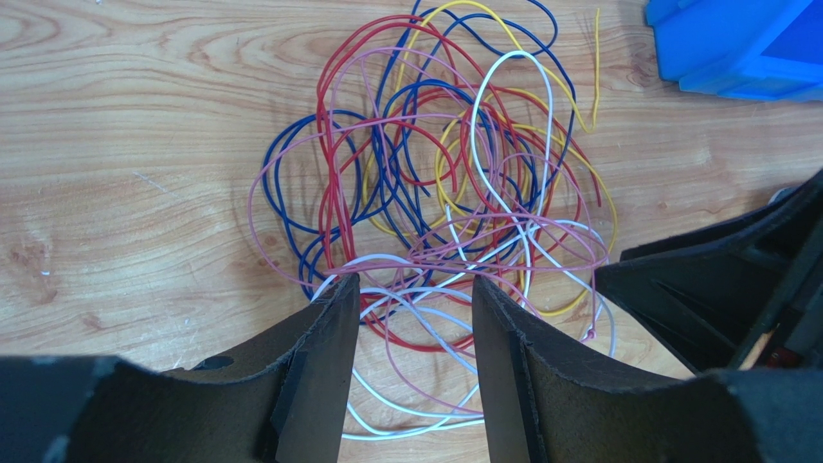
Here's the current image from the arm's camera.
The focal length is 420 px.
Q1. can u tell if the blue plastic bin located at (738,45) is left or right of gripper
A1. right

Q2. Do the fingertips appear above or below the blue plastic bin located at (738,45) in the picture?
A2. below

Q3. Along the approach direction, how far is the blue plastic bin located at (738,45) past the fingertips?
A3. approx. 0.18 metres

